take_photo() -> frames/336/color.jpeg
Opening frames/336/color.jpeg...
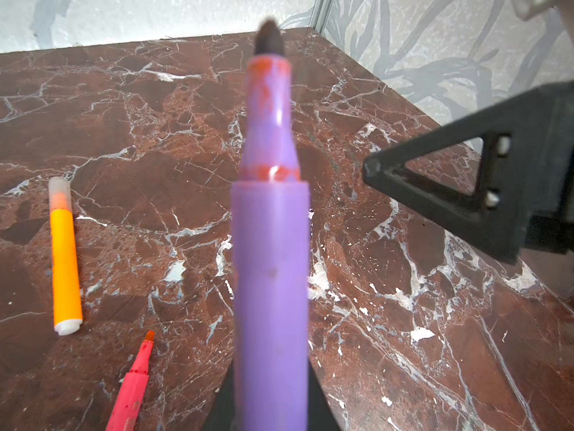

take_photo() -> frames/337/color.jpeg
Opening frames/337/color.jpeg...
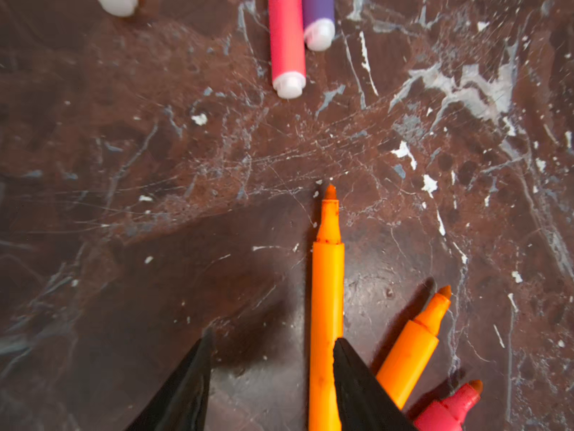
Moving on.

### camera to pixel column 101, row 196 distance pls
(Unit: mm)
roughly 101 millimeters

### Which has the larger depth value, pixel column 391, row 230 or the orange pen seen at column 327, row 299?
pixel column 391, row 230

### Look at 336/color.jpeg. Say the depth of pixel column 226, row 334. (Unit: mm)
roughly 196 millimeters

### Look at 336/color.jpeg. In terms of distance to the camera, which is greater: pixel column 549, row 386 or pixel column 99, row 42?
pixel column 99, row 42

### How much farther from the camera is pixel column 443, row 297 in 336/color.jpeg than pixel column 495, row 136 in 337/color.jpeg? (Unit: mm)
128 millimeters

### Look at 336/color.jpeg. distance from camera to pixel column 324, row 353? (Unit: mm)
roughly 211 millimeters

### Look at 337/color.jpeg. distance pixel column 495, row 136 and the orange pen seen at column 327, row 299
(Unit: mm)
roughly 139 millimeters

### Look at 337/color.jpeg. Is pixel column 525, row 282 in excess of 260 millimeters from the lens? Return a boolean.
false

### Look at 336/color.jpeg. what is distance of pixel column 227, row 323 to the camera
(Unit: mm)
roughly 200 millimeters

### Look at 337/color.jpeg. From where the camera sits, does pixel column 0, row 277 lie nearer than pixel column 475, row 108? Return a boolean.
true

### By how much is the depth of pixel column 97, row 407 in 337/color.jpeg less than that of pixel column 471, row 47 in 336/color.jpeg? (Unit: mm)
397 millimeters

